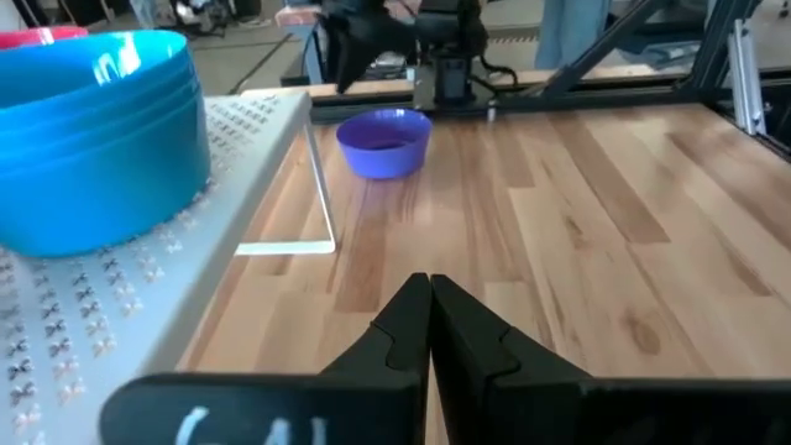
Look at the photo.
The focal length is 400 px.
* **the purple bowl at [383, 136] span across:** 11.1 cm
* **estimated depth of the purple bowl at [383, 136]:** 54.3 cm
